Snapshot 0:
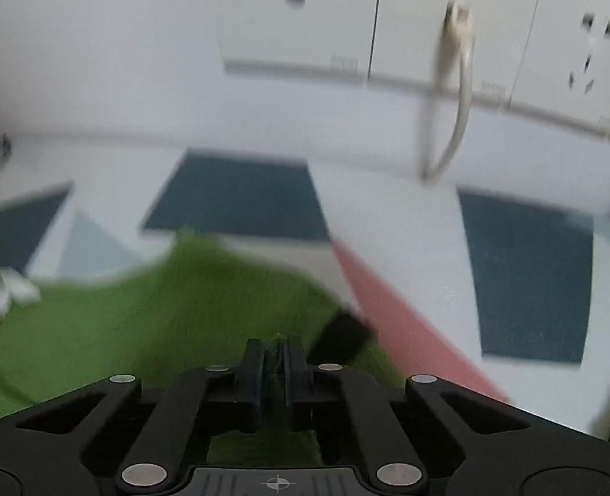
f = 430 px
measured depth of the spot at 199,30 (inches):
8.8
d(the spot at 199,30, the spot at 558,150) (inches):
9.2
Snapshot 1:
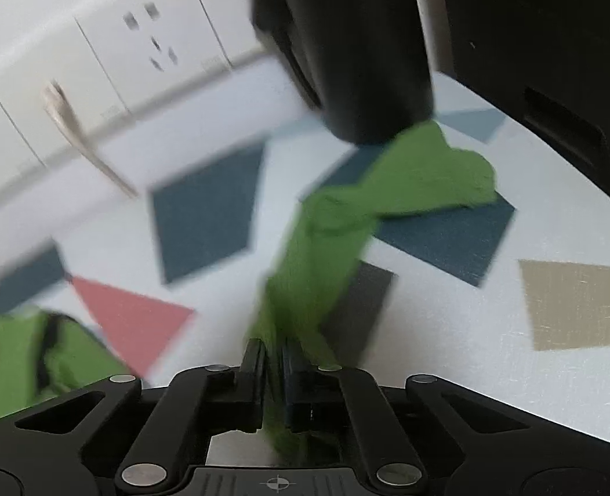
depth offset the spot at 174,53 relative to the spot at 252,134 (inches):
-2.4
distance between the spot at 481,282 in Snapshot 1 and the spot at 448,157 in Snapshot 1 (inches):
3.3
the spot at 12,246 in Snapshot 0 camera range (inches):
8.6
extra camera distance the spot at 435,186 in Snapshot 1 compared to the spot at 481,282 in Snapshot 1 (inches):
1.6
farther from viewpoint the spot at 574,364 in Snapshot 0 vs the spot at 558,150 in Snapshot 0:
spot at 558,150 in Snapshot 0
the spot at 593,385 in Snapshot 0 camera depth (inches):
7.2
